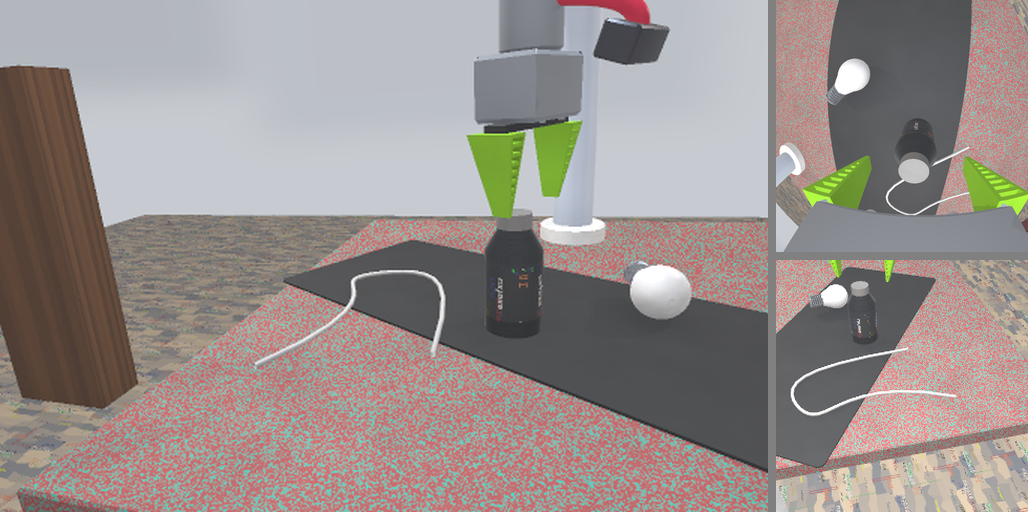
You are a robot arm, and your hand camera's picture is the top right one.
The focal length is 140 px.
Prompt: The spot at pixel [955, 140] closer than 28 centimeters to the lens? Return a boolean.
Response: True

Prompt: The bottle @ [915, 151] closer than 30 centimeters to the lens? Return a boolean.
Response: True

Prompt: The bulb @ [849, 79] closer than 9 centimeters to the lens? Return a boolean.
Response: False

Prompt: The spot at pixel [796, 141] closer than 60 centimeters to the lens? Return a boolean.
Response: True

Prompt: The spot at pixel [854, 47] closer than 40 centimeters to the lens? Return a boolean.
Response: True

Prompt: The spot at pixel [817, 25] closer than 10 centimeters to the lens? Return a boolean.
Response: False

